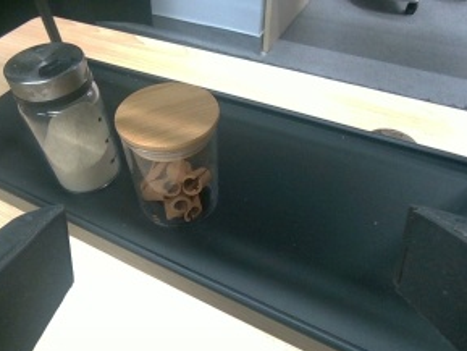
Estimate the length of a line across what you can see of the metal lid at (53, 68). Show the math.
Actual size ≈ 4.9 cm
Edges: (12, 87), (82, 55)
Size in pixels = √((82 - 12)² + (87 - 55)²) = 77 px
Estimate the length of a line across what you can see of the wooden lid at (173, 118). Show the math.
Actual size ≈ 6.3 cm
Edges: (117, 112), (215, 123)
Size in pixels = √((215 - 117)² + (123 - 112)²) = 99 px
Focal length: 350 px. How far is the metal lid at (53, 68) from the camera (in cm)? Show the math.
Distance = focal length · actual size / size in pixels = 350 · 4.9 / 77 = 22.3 cm
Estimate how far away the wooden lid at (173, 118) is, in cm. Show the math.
Distance = focal length · actual size / size in pixels = 350 · 6.3 / 99 = 22.3 cm
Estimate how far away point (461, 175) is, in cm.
28.8
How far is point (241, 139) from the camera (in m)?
0.329
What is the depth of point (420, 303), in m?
0.087
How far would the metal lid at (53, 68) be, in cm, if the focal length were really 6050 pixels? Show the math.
Distance = focal length · actual size / size in pixels = 6050 · 4.9 / 77 = 385.0 cm
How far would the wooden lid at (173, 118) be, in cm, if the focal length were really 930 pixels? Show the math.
Distance = focal length · actual size / size in pixels = 930 · 6.3 / 99 = 59.2 cm
